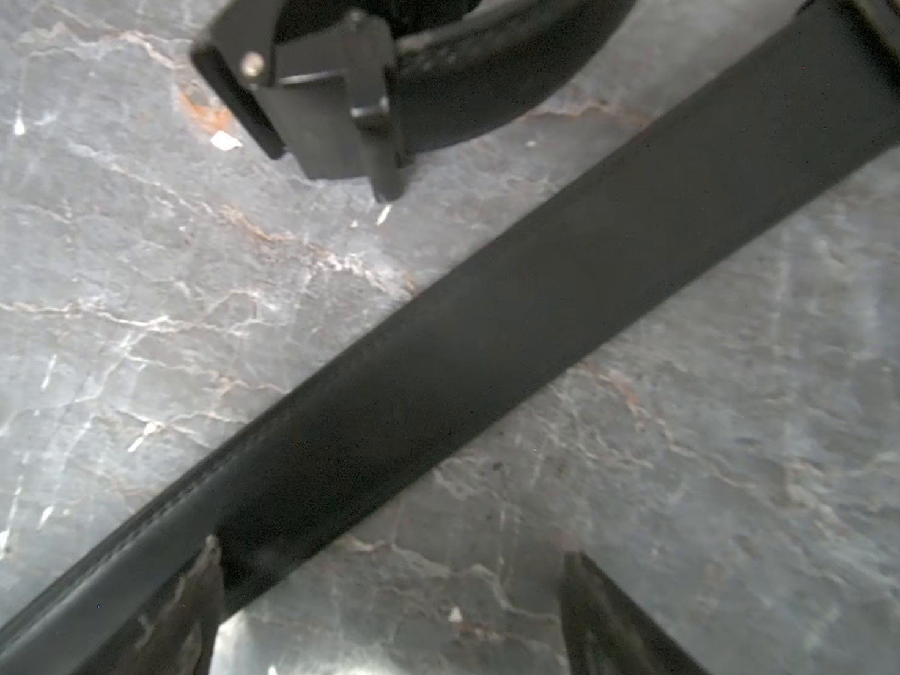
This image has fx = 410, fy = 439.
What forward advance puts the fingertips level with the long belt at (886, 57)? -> 0.051 metres
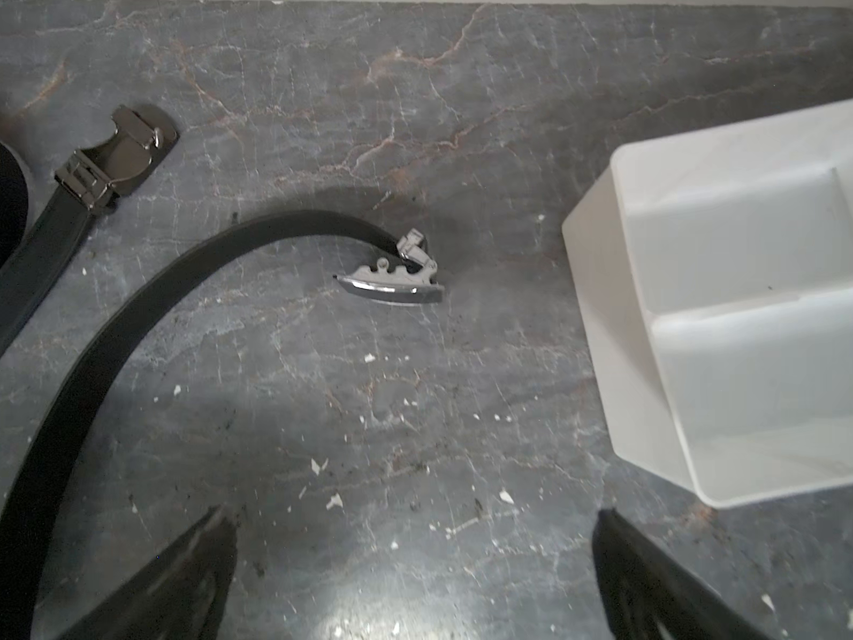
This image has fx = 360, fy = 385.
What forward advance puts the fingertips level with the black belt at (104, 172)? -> 0.214 metres
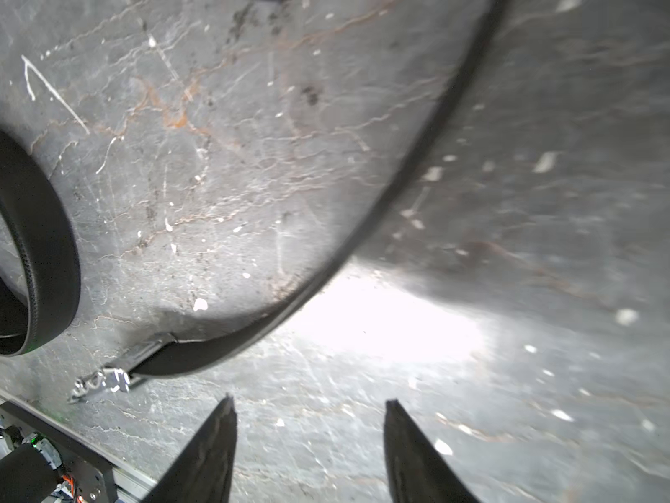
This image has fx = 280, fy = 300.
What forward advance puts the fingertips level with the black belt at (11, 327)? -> 0.138 metres
